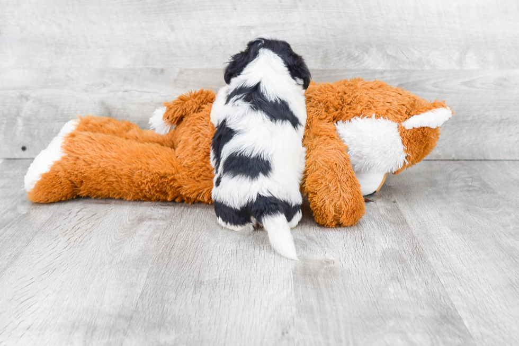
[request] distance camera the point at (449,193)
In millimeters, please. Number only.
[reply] 1155
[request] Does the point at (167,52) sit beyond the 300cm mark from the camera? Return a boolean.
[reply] false
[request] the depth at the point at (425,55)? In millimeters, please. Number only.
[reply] 1238
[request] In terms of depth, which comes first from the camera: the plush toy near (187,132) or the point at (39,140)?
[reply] plush toy near (187,132)
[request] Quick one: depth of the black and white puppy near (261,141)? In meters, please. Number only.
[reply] 0.96
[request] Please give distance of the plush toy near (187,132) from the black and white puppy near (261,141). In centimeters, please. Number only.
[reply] 19
